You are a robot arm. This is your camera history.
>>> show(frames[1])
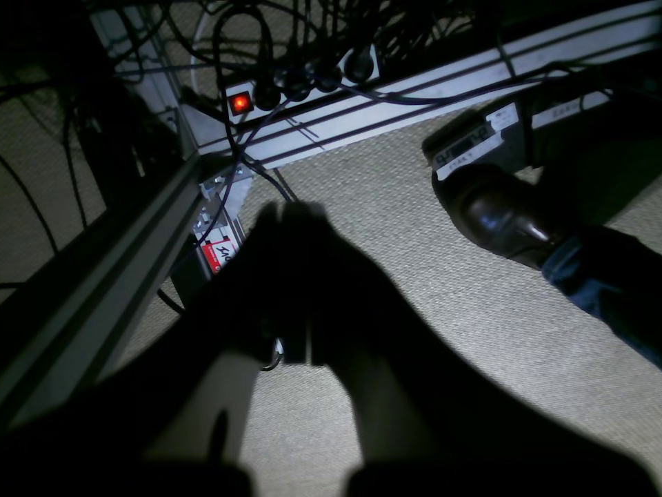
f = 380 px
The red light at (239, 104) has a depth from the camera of 19.5in.
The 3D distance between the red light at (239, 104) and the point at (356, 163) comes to 8.0in.
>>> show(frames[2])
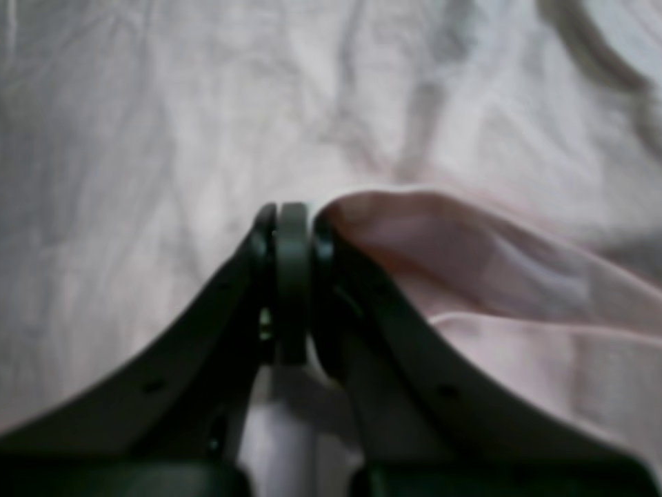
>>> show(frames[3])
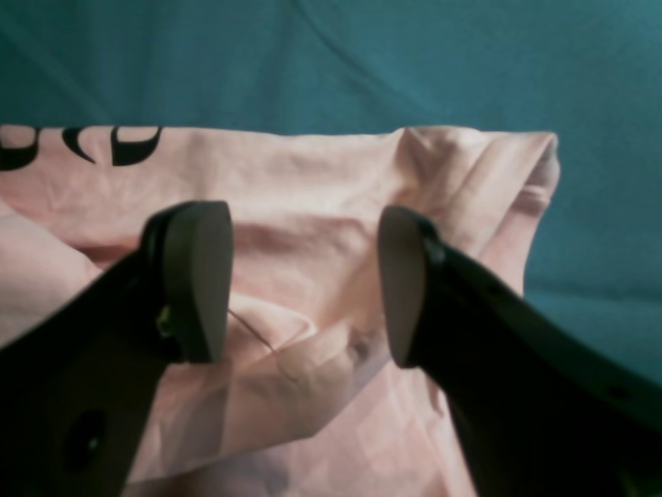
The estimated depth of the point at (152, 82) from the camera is 8.5in.
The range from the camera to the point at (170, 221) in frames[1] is 15.0in.
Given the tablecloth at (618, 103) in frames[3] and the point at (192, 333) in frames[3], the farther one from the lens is the tablecloth at (618, 103) in frames[3].
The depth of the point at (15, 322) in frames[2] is 7.7in.
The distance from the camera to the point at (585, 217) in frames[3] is 8.0in.
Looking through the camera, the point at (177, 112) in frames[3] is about 8.4in away.
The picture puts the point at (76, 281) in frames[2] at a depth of 7.2in.
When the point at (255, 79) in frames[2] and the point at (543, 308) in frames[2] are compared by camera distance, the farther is the point at (255, 79) in frames[2].
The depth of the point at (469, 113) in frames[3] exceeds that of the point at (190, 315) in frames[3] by 5.1in.
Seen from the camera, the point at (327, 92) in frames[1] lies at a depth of 19.8in.
